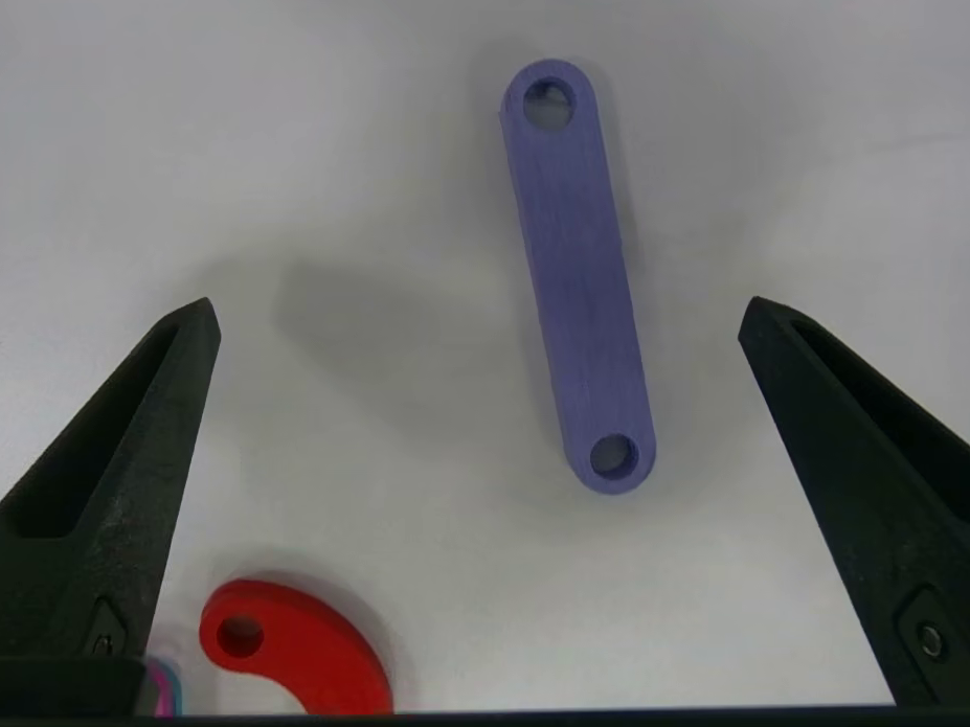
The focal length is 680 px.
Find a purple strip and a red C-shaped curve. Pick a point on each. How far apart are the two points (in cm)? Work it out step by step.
Purple strip: at (554, 154), depth ≈ 12.9 cm
Red C-shaped curve: at (275, 635), depth ≈ 14.6 cm
Gap in the image plane ≈ 11.5 cm
Depth gap = 14.6 - 12.9 = 1.7 cm
Distance = √(gap in the image plane² + depth gap²) = √(11.5² + 1.7²) = 11.6 cm
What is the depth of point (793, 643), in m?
0.153
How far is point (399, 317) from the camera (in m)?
0.141
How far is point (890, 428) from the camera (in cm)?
8.8
